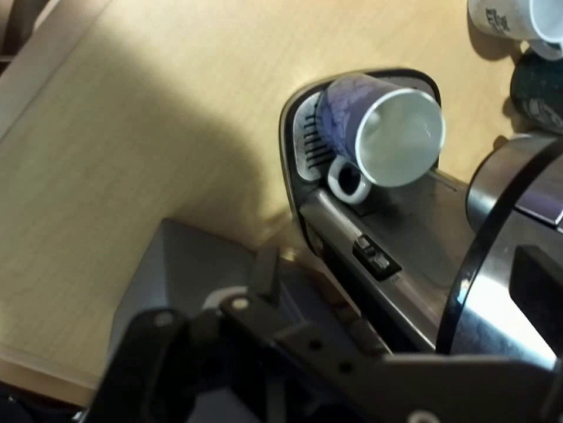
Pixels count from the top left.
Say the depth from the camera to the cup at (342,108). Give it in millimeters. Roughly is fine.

341 mm

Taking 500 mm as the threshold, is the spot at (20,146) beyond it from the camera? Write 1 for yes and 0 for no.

0

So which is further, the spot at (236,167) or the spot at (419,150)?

the spot at (236,167)

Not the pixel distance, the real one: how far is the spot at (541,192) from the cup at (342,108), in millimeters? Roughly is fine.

188 mm

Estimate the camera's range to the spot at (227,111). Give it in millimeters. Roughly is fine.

391 mm

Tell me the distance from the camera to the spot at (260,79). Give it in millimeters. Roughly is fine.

388 mm

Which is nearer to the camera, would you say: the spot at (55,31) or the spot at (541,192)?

the spot at (541,192)

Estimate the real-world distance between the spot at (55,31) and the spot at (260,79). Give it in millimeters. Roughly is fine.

159 mm

